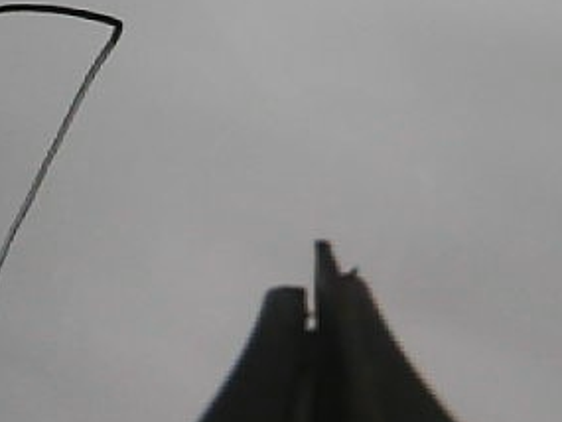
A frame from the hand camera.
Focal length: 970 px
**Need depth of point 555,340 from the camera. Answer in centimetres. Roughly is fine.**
Approx. 35 cm

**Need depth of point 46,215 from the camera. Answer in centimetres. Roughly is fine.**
Approx. 45 cm

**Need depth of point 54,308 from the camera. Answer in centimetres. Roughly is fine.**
Approx. 45 cm

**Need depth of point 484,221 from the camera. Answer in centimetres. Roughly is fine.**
Approx. 36 cm

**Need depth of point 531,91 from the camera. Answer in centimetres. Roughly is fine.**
Approx. 34 cm

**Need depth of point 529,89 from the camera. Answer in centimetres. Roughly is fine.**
Approx. 34 cm

